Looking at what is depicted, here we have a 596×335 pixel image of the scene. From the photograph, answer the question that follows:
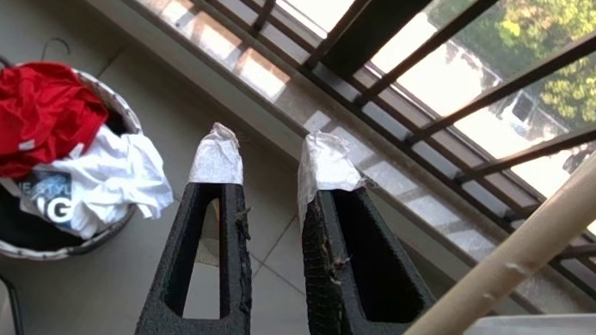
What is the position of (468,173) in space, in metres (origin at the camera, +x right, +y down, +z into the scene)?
(0.324, 0.011, 1.130)

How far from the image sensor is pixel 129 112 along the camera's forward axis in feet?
3.279

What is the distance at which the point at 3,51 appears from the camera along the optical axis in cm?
129.5

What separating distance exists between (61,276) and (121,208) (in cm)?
43.1

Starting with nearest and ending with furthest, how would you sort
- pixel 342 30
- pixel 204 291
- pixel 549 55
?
pixel 549 55
pixel 342 30
pixel 204 291

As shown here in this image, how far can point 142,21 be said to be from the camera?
3.909ft

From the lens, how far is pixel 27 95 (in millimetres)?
882

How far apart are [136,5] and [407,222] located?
2.428 feet

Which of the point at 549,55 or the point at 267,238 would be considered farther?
the point at 267,238

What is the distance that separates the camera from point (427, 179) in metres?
1.196

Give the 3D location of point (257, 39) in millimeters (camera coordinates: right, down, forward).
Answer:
(-85, -258, 1127)

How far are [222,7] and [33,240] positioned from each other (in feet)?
1.893

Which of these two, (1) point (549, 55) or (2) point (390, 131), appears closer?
(1) point (549, 55)

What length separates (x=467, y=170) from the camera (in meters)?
1.131

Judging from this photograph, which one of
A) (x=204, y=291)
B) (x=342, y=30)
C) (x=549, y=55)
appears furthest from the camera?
(x=204, y=291)

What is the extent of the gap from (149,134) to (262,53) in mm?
384

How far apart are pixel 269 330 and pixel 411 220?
43.0 cm

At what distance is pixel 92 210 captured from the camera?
920 mm

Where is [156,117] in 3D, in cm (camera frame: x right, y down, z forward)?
(-35.5, -12.5, 135.7)

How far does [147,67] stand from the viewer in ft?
4.516

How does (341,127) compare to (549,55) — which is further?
(341,127)

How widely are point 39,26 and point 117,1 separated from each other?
0.304m

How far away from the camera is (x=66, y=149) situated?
938mm
